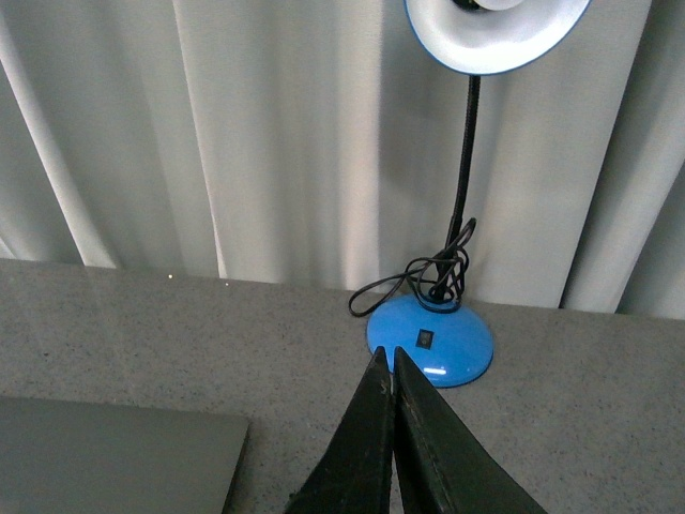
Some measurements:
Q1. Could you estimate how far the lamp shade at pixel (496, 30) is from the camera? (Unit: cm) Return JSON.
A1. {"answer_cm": 28.2}

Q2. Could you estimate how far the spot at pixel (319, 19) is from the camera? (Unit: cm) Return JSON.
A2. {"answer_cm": 40.7}

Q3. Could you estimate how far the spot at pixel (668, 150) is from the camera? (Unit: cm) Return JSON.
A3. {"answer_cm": 40.7}

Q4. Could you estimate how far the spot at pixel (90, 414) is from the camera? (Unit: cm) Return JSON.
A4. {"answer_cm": 37.6}

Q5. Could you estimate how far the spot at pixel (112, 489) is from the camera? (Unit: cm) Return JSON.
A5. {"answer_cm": 31.9}

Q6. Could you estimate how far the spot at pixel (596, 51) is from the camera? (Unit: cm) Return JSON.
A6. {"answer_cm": 37.0}

